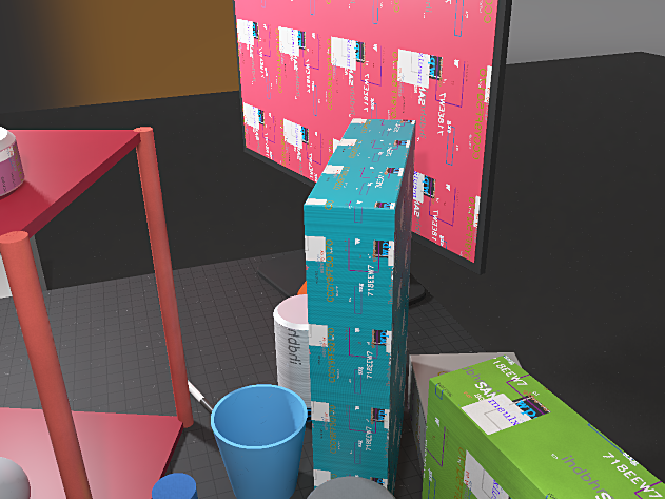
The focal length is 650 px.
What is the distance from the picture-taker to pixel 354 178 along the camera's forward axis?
16.99 inches

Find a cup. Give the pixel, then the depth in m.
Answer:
(260,426), 0.620 m

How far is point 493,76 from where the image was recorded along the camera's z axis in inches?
23.84

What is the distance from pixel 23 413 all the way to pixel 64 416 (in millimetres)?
337

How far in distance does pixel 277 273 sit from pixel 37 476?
1.457 feet

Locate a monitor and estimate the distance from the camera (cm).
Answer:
[379, 73], 74.0 cm

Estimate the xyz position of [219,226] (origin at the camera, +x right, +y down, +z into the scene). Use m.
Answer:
(-0.459, -0.095, 2.632)

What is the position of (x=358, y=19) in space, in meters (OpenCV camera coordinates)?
(0.030, -0.263, 0.746)

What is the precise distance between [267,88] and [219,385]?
458 millimetres

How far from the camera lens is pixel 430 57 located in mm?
666

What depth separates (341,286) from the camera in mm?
413

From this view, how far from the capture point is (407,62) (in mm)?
697

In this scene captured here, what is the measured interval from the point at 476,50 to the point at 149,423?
494 mm

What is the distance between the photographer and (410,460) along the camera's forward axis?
634 millimetres

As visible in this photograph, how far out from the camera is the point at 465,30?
2.029 ft

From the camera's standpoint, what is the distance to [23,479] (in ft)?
1.78
